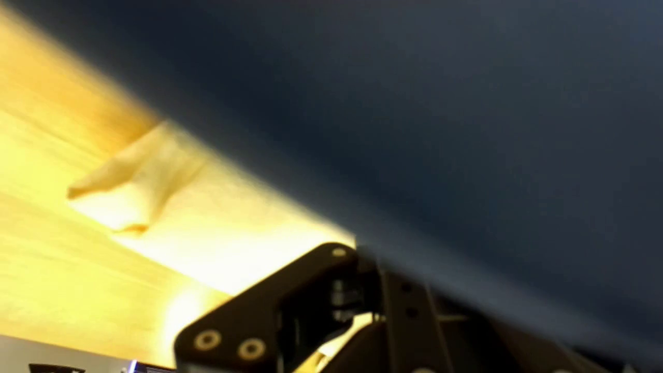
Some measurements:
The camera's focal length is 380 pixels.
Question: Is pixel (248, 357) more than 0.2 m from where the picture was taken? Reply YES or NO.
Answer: NO

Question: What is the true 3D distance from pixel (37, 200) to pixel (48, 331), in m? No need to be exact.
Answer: about 0.13 m

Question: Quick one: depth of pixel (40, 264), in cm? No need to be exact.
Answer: about 19 cm

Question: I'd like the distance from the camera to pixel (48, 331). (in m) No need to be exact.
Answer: about 0.24 m

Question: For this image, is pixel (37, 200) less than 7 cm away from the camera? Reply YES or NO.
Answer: NO

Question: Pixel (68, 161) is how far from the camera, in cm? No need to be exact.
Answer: about 15 cm

